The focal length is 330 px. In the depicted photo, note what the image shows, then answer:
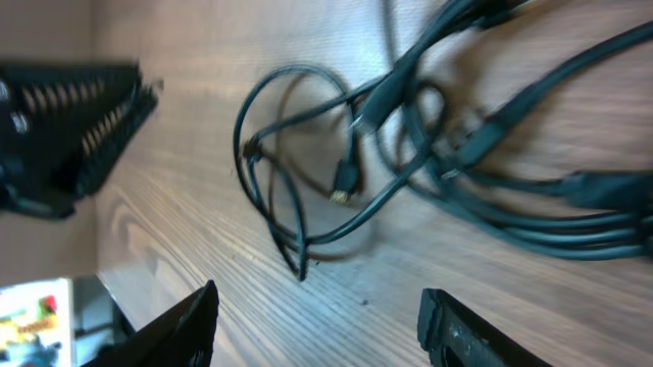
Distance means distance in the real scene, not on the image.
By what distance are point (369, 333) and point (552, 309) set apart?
112 mm

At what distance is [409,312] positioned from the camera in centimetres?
20.0

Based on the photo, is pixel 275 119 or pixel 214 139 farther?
pixel 214 139

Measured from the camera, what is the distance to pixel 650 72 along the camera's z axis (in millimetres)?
124

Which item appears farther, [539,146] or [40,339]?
[40,339]

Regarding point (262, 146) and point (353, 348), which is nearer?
point (353, 348)

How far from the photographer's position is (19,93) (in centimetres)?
16.8

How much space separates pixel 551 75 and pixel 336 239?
6.01 inches

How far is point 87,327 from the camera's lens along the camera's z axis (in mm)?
1837

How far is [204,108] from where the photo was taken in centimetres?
35.3

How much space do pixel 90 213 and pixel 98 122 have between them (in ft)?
2.153

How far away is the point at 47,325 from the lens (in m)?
1.669

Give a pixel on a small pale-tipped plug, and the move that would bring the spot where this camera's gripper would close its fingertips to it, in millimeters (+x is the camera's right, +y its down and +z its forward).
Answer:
[344, 187], offset (14, -32, 126)

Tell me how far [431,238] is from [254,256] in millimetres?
178

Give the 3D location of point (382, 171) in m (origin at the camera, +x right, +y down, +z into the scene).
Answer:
(0.037, -0.007, 0.207)

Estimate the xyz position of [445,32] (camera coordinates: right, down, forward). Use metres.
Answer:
(0.057, -0.071, 0.154)

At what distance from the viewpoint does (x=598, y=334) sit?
0.139m

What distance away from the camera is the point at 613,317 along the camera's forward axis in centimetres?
13.6
